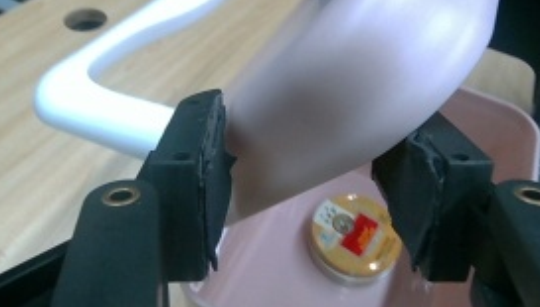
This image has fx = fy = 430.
Determine whether point (139, 236) is positioned farther from the camera than point (32, 185). Answer yes or no. no
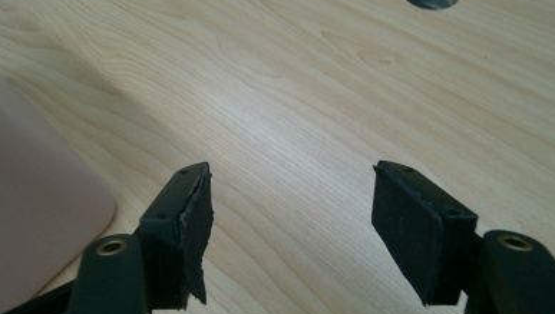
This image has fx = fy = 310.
Determine whether point (211, 39) is positioned farther from the camera than point (327, 240). Answer yes or no. yes
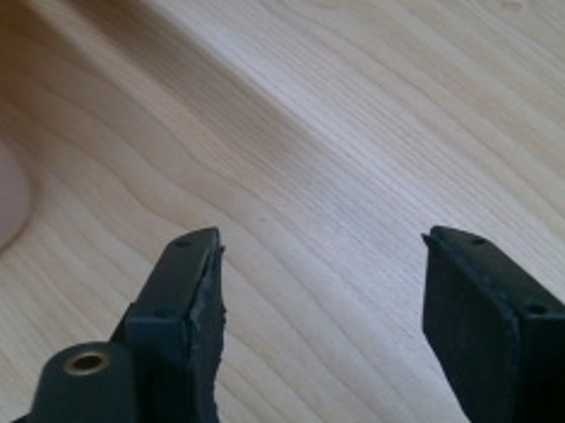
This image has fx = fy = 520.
Determine whether point (15, 347) is positioned farther from the camera than point (56, 388). Answer yes or no. yes
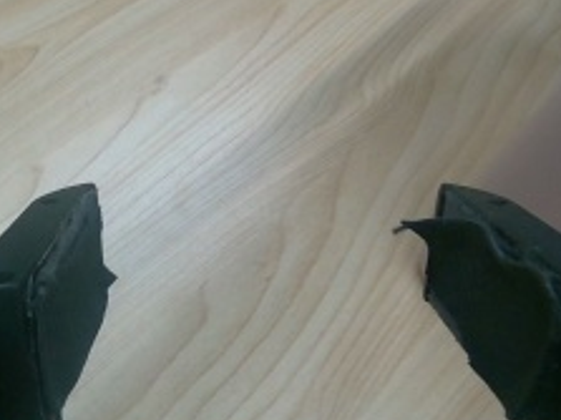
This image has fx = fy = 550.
Determine whether point (207, 46) is positioned farther from the camera than point (197, 177). Answer yes or no. yes
